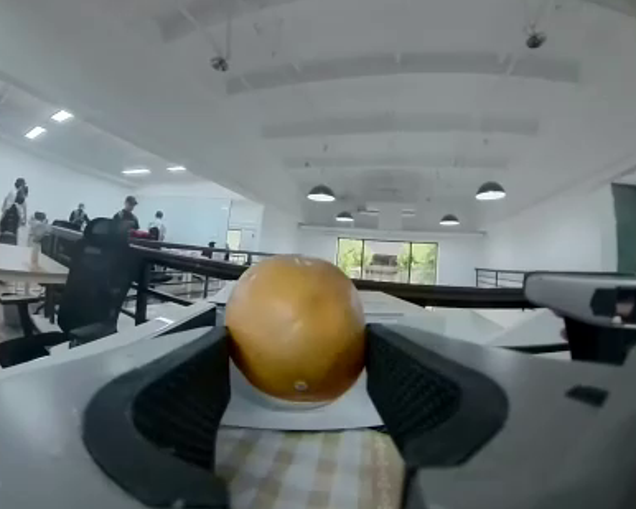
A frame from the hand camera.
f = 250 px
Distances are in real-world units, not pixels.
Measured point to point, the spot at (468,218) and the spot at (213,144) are 7.33 m apart.
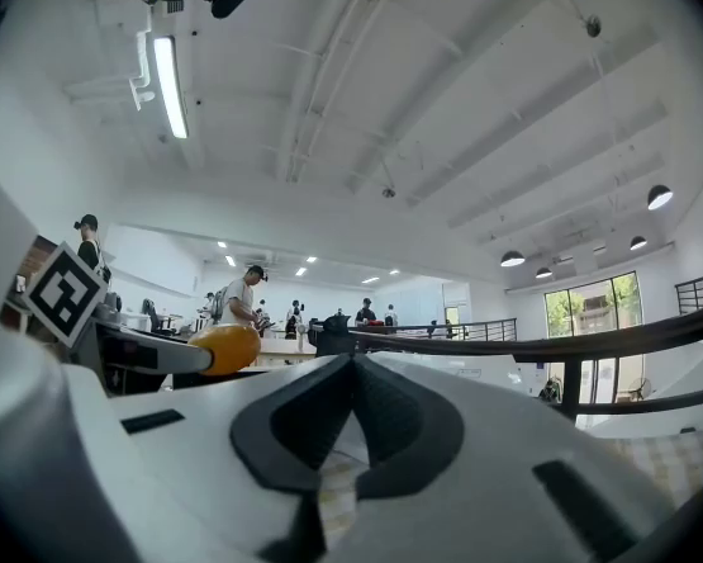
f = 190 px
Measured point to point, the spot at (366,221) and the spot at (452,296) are 3.72 m apart.
